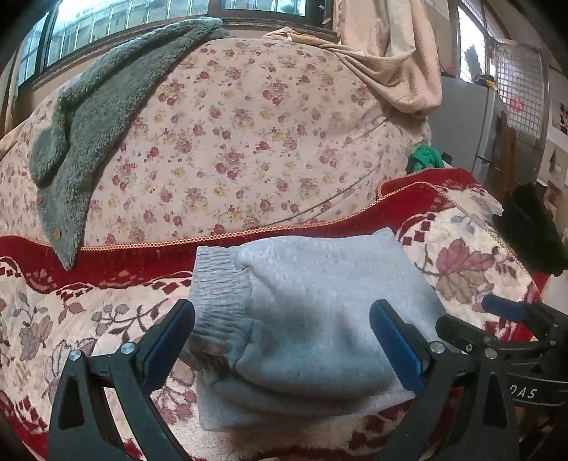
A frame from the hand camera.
| the surface at (123, 231) vs the surface at (449, 327) farther | the surface at (123, 231) |
| the surface at (288, 325) vs the surface at (141, 214) farther | the surface at (141, 214) |
| the surface at (433, 103) vs the surface at (182, 333) farther | the surface at (433, 103) |
